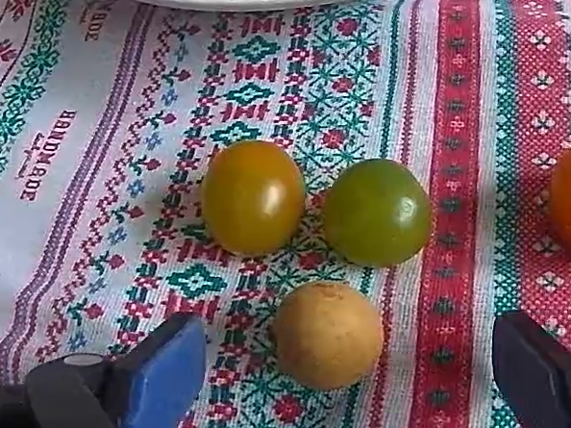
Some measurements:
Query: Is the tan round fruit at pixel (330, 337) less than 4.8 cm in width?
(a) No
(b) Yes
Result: b
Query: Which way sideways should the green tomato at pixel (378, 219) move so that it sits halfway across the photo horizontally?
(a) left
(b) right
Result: a
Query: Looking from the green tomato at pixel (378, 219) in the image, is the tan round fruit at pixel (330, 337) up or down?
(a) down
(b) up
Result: a
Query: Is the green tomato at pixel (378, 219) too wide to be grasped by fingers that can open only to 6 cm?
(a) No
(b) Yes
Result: a
